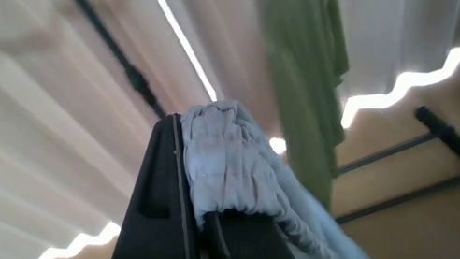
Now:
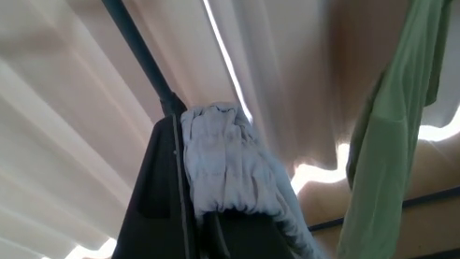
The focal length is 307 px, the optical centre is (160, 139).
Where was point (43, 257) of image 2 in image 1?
[49, 247]
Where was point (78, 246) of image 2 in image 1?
[80, 233]
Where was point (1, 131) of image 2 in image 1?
[6, 122]
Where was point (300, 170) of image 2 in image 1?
[272, 145]
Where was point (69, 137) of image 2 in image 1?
[65, 125]
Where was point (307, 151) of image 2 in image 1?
[272, 125]
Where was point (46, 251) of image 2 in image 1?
[51, 240]
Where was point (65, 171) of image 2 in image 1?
[63, 157]
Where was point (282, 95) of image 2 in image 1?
[241, 75]
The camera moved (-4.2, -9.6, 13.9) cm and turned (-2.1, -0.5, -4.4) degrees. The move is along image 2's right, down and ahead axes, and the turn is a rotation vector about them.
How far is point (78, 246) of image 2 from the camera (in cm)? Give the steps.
Same point in image 1: (80, 233)
Lens distortion: small
Corrected for the turn = (80, 233) rotated by (2.1, 0.5, 4.4) degrees = (77, 214)
Disparity in y = 214 - 246 = -32 px
Pixels from centre = 214 - 139 = 75 px
Depth = (focal length * move down - pixels from centre * move ahead) / disparity = (307 * (-9.6) - 75 * 13.9) / (-32) = (-2947.2 - 1042.5) / (-32) = -3989.7 / (-32) = 124.7 cm
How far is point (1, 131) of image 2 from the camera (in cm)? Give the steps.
Same point in image 1: (6, 122)
Lens distortion: small
Corrected for the turn = (6, 122) rotated by (2.1, 0.5, 4.4) degrees = (11, 99)
Disparity in y = 99 - 131 = -32 px
Pixels from centre = 99 - 139 = -40 px
Depth = (focal length * move down - pixels from centre * move ahead) / disparity = (307 * (-9.6) - (-40) * 13.9) / (-32) = (-2947.2 - (-556)) / (-32) = -2391.2 / (-32) = 74.7 cm
